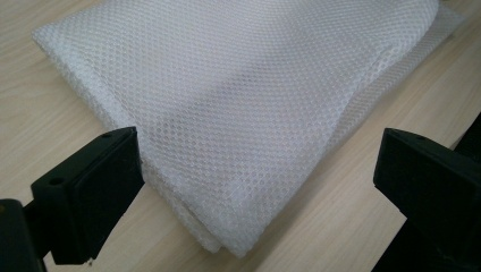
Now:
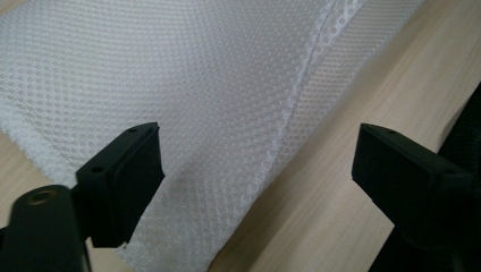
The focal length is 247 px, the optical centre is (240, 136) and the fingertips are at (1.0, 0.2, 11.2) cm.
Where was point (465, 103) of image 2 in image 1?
[467, 129]
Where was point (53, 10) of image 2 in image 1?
[137, 10]
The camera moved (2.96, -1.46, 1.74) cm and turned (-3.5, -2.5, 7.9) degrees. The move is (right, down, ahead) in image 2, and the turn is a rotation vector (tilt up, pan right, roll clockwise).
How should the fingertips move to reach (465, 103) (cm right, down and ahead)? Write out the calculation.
Match in image 1: (467, 129)
Lens distortion: small, but the parallax is too slight for a reliable depth
Depth by eye ≈ 16.5 cm
Right of the camera ≈ 15.2 cm
Down from the camera ≈ -2.2 cm
Offset = (right, down, depth) - fingertips = (15.2, -2.2, 16.5) - (1.0, 0.2, 11.2) = (14.2, -2.4, 5.3) cm
Between the fingers? no
